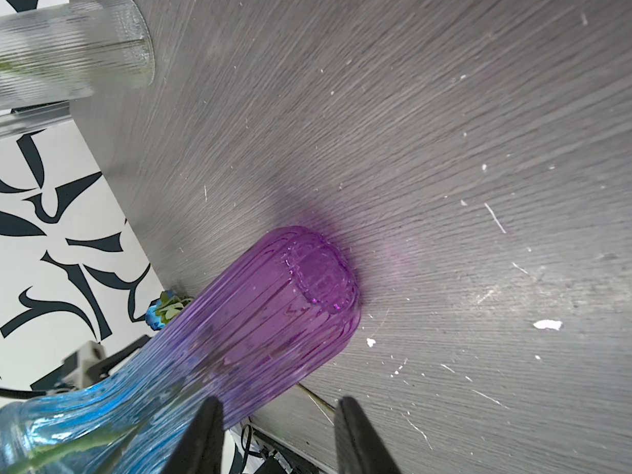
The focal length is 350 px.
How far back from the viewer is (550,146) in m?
0.153

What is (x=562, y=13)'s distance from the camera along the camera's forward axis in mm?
132

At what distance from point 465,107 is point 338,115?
0.078 meters

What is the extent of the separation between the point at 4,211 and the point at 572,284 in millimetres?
893

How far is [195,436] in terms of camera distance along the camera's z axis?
76 millimetres

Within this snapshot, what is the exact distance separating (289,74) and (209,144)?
14.9cm

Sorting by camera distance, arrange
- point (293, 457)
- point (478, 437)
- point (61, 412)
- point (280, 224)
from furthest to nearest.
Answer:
point (293, 457) → point (280, 224) → point (478, 437) → point (61, 412)

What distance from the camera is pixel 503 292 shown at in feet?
0.647

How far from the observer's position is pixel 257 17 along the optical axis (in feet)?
0.747

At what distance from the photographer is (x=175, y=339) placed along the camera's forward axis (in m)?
0.215

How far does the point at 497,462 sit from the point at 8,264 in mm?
838

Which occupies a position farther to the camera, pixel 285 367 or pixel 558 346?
pixel 285 367

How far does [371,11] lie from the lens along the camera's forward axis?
0.575ft

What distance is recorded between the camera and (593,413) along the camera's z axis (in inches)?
7.62

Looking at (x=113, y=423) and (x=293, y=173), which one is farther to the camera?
(x=293, y=173)

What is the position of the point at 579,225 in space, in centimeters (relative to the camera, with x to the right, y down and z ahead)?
(11.1, -0.5, 16.0)

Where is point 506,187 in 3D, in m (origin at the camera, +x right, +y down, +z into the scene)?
(0.089, -0.022, 0.172)
